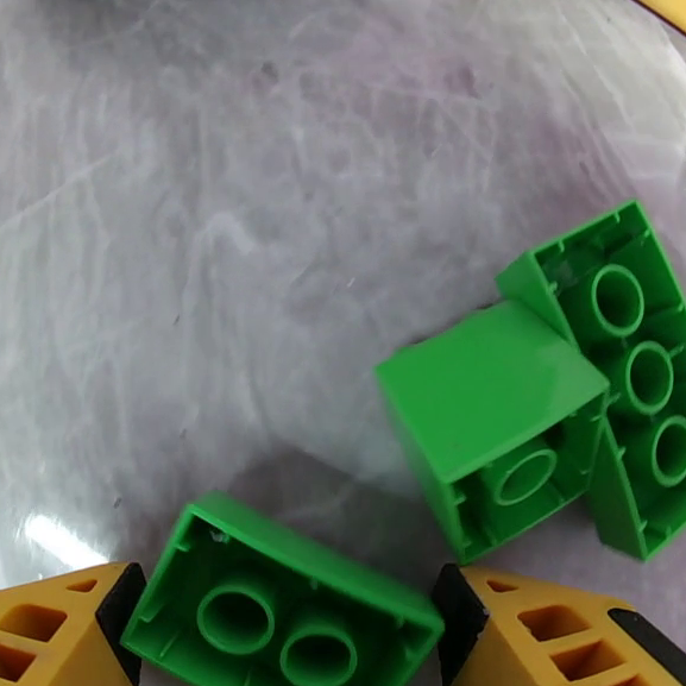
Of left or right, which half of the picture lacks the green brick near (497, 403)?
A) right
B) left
B) left

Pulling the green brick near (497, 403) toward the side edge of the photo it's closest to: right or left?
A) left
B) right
B) right

